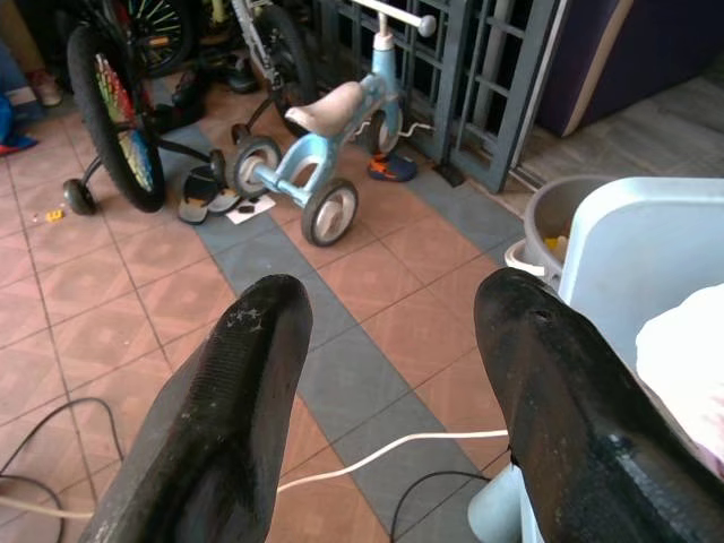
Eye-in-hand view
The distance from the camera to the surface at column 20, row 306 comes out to 1058 mm.
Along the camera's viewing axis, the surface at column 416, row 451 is 861 mm out.
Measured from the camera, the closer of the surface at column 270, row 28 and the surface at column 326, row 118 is the surface at column 326, row 118.
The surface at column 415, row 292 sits 1087 mm from the camera.
